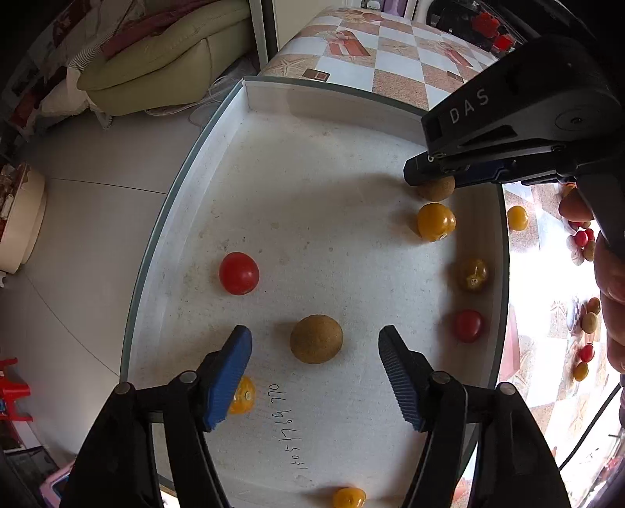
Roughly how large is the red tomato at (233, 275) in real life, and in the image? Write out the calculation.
True span ≈ 2.1 cm
Edges: (221, 283), (255, 263)
Apparent span = √((255 − 221)² + (283 − 263)²) = 39 px
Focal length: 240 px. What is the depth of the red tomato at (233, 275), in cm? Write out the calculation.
Distance from the camera = focal length × true span ÷ apparent span = 240 × 2.1 ÷ 39 = 12.9 cm
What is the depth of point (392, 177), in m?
0.160
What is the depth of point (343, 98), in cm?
15.0
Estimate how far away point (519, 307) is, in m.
0.143
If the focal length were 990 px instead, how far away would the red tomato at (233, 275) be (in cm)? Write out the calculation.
Distance from the camera = focal length × true span ÷ apparent span = 990 × 2.1 ÷ 39 = 53.3 cm
